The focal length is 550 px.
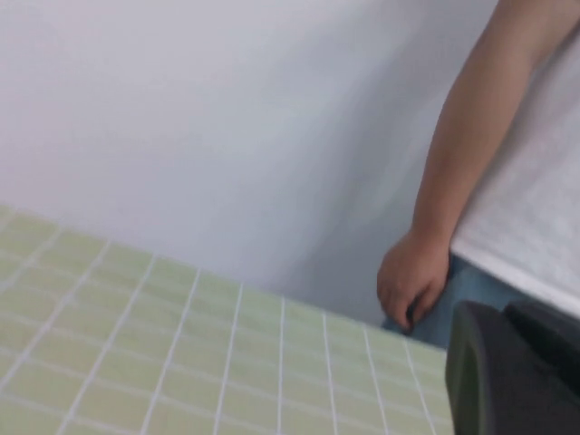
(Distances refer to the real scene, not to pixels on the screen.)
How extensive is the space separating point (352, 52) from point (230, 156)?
0.736 feet

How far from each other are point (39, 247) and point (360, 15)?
495 mm

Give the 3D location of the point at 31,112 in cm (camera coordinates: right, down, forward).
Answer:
(-34.7, -15.9, 75.4)

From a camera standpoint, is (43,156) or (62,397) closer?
(62,397)

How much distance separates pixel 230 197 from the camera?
2.732ft

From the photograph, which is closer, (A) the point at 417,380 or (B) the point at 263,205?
(A) the point at 417,380

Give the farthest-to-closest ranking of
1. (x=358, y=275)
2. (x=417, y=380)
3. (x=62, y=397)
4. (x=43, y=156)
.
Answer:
(x=358, y=275)
(x=43, y=156)
(x=417, y=380)
(x=62, y=397)

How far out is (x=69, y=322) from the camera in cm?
44.3

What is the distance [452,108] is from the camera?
628 millimetres

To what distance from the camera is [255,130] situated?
2.589 ft

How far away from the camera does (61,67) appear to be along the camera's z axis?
2.397 ft

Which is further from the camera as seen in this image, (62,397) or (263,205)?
(263,205)

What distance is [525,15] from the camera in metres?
0.577

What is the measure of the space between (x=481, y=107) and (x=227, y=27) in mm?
340

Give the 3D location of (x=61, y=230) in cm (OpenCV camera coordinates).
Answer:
(-22.9, 0.1, 56.1)

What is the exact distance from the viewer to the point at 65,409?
366 millimetres

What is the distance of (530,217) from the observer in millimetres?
628

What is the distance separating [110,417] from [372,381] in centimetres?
25.0

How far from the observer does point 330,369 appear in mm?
516

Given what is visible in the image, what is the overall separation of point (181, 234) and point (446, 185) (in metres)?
0.412

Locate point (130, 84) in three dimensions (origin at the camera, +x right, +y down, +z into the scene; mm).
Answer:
(-210, -196, 746)

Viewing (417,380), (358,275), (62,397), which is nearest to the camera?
(62,397)

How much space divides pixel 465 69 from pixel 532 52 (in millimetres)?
70
